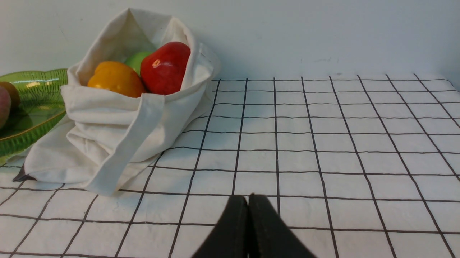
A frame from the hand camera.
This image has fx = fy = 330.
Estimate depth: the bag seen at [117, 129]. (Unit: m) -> about 0.382 m
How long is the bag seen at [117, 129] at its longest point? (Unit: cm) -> about 25.7 cm
